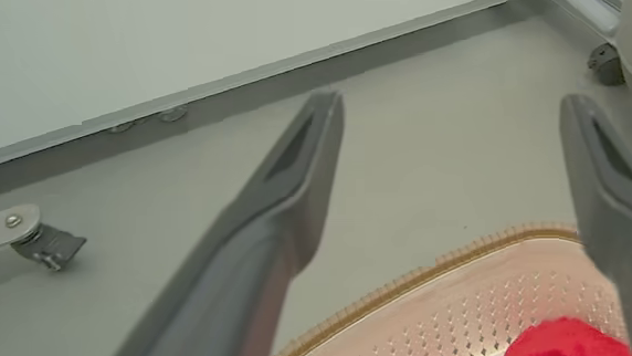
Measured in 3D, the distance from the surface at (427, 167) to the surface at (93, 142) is 0.46 m.
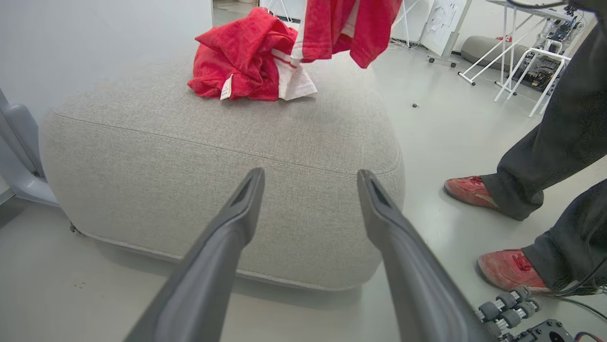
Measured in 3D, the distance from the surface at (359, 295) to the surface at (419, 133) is 1.01 m.
